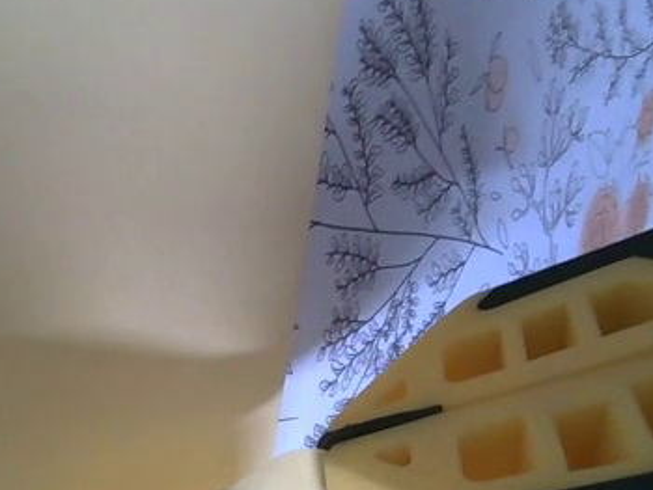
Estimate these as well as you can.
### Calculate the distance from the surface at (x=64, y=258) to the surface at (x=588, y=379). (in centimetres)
about 8 centimetres

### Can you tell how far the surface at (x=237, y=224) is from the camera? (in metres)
about 0.13 metres

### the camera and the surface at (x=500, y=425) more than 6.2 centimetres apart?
yes

